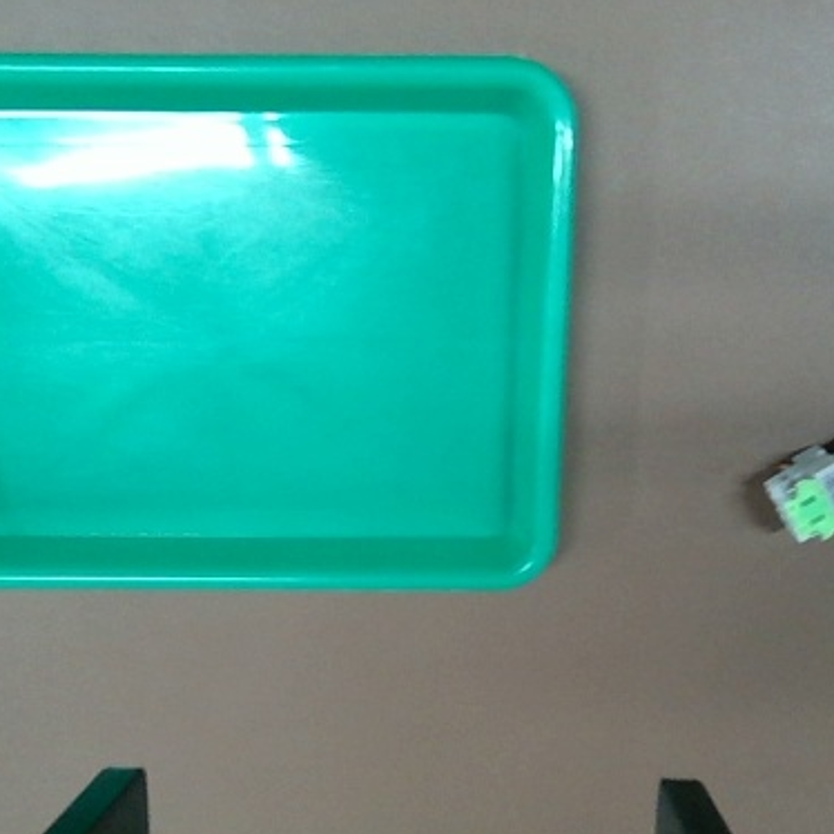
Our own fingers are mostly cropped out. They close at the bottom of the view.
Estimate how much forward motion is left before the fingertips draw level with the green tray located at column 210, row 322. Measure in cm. 27.6 cm
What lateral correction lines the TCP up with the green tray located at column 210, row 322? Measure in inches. left 4.4 in
